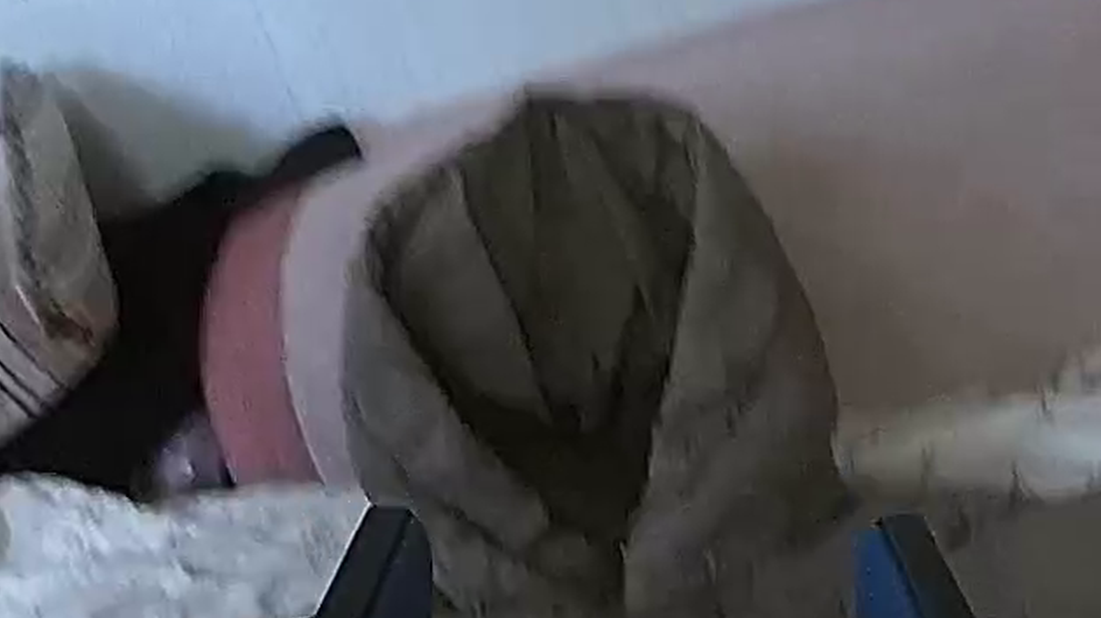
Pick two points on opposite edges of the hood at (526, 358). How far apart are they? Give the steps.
Physical size ≈ 26.4 cm
Edge pixels: (345, 368), (819, 343)
Size in the image = sqrt((819 - 345)^2 + (368 - 343)^2) = 475 px
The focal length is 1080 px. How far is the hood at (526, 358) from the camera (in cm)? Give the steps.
Distance from the camera = focal length * physical size / size in the image = 1080 * 26.4 / 475 = 60.0 cm
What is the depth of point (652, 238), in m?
0.61
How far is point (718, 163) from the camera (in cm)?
59.0
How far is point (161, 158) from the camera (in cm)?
95.3
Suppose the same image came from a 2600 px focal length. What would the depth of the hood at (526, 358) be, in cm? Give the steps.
Distance from the camera = focal length * physical size / size in the image = 2600 * 26.4 / 475 = 144.5 cm
